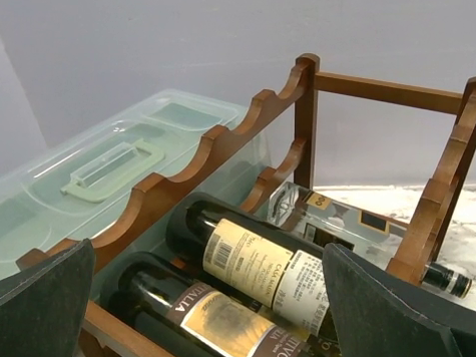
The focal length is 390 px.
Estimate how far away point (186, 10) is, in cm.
57.0
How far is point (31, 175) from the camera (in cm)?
45.4
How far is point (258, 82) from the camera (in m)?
0.63
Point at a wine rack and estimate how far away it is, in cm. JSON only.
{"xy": [107, 342], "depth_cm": 24.3}
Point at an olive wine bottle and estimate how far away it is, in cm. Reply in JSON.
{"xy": [246, 252], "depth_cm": 36.1}
